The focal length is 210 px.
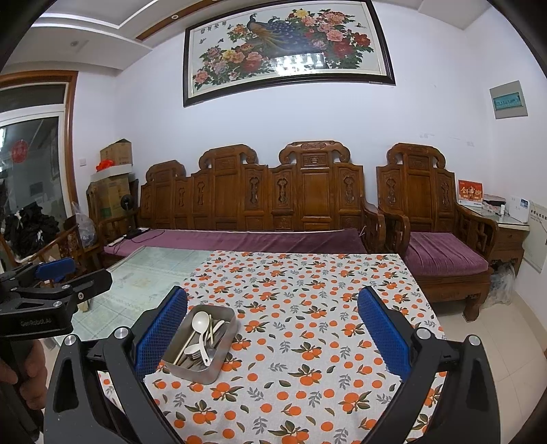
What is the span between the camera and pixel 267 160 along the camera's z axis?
5.161ft

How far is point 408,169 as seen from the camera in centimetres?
126.7

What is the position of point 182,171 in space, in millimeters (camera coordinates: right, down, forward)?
(-826, -545, 1771)

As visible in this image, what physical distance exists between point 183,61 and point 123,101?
97.6 cm

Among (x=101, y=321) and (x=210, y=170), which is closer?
(x=101, y=321)

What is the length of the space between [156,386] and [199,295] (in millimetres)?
361

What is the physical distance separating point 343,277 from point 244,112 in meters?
1.46

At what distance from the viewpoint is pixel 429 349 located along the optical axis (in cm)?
5.4

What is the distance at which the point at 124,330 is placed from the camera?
0.07 m

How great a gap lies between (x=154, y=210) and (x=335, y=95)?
193.4 centimetres

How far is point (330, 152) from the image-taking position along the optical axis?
4.633 ft

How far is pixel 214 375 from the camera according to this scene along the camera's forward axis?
1.114ft

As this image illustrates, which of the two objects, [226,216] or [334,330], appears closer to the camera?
[334,330]

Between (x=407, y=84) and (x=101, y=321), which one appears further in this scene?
(x=407, y=84)

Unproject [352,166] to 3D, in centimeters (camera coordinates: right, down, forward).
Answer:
(57.9, -46.1, 139.1)

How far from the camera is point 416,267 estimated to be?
0.85m

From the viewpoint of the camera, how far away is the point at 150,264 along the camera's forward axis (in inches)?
34.77

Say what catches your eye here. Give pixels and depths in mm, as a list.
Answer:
- armchair [441,246]: 983 mm
- white spoon [199,321]: 484 mm
- rectangular metal tray [224,353]: 401 mm
- orange-print tablecloth [307,307]: 562 mm
